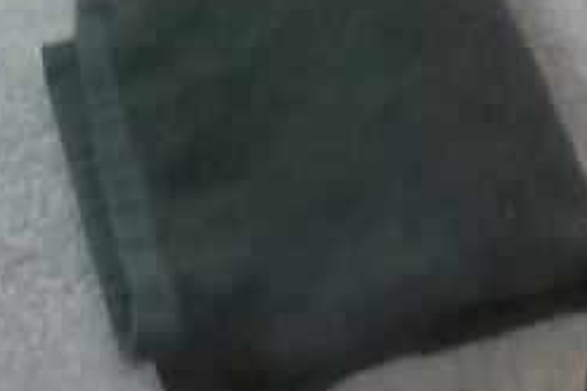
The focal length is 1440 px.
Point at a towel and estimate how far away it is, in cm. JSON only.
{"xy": [330, 181], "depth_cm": 43.2}
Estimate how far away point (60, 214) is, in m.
0.479
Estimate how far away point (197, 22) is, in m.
0.480
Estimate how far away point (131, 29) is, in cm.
48.1
